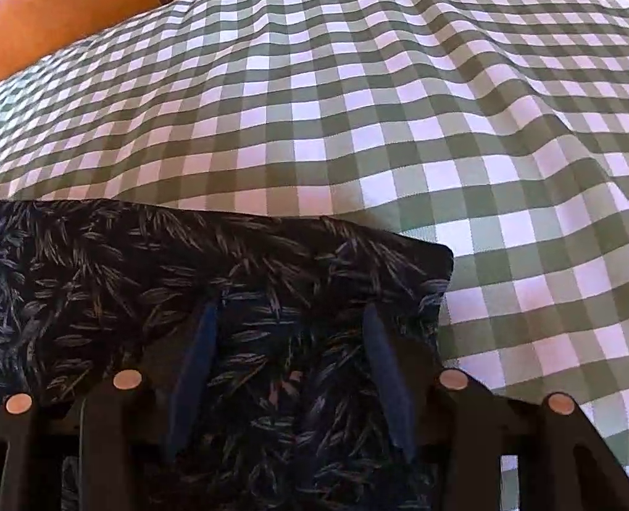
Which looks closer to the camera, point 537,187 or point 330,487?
point 330,487

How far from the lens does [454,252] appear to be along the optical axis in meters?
0.146

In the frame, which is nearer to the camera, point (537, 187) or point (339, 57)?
point (537, 187)

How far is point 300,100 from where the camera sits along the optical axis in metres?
0.204

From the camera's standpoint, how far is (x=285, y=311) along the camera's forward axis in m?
0.120

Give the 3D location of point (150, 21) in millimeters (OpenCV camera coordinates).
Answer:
(-170, -242, 311)

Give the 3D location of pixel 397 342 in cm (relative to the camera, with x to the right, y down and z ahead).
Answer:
(2.2, 2.3, 9.8)

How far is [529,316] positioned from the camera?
0.418 feet

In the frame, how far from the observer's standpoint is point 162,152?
207mm

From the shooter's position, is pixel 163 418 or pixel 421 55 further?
pixel 421 55

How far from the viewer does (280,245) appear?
129 mm

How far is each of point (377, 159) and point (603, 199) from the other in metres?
0.112

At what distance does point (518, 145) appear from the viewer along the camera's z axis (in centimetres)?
16.3

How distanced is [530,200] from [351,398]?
11.7 centimetres

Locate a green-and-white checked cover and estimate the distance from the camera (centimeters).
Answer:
(474,143), 16.9 centimeters

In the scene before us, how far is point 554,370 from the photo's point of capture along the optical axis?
0.375ft

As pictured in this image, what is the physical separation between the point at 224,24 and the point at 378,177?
21.5 centimetres

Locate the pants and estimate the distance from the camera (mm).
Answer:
(140,272), 128 mm

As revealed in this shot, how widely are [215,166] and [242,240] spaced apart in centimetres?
8.0
